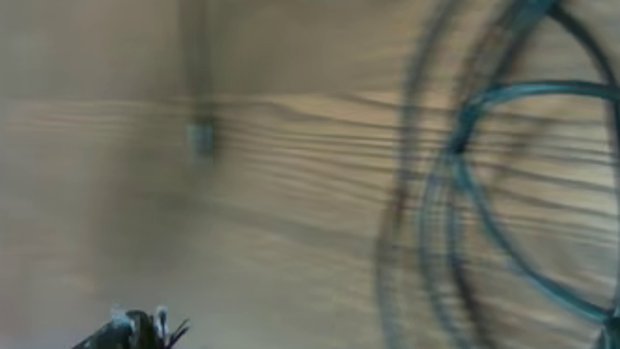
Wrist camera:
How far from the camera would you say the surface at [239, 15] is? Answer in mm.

412 millimeters

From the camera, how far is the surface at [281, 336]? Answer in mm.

351 millimeters

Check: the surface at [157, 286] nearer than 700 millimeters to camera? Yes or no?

yes

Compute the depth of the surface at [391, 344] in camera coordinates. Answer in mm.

286 millimeters

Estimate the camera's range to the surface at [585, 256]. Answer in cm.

21.2 centimeters

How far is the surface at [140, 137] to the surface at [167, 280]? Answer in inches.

5.0 inches

